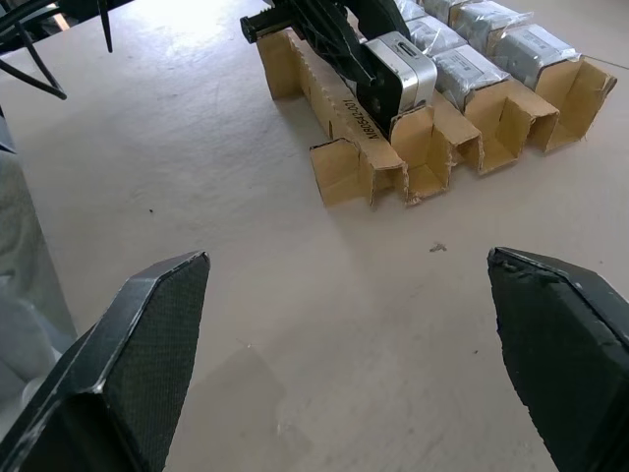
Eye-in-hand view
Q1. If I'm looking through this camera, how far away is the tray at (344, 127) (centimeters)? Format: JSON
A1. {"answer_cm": 22.8}

